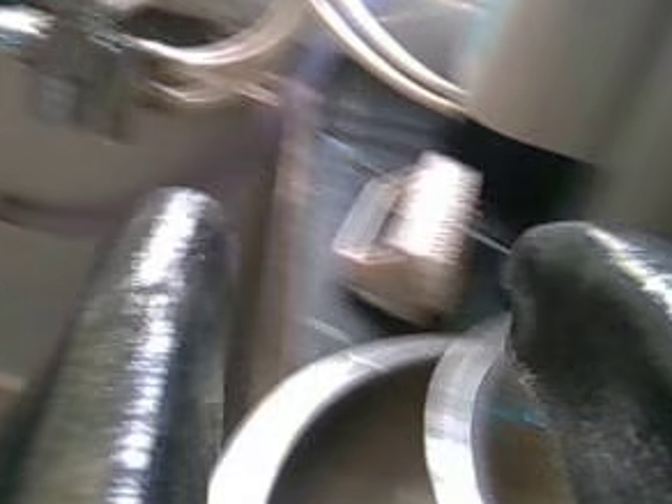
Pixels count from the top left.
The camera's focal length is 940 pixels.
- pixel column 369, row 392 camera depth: 18 cm.
